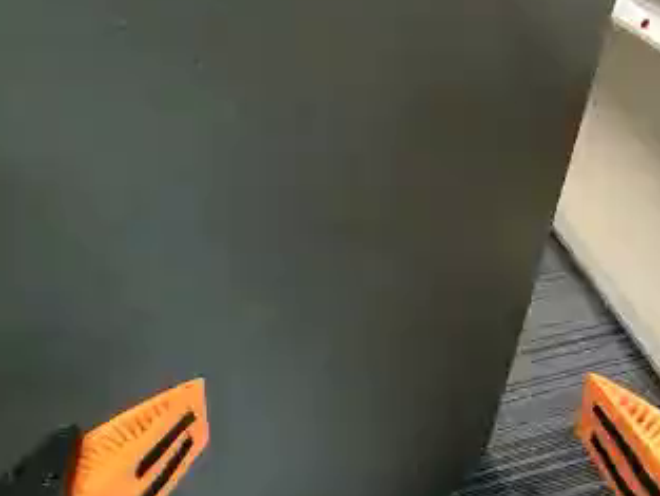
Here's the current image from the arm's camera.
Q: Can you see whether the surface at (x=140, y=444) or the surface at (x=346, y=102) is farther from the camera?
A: The surface at (x=346, y=102).
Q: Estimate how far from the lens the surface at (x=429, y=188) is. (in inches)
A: 14.5 inches.
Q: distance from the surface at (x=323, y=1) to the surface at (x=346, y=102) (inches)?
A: 2.1 inches.
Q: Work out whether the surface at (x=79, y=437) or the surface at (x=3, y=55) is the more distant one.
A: The surface at (x=3, y=55).
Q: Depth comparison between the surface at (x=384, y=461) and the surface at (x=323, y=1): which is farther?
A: The surface at (x=384, y=461).
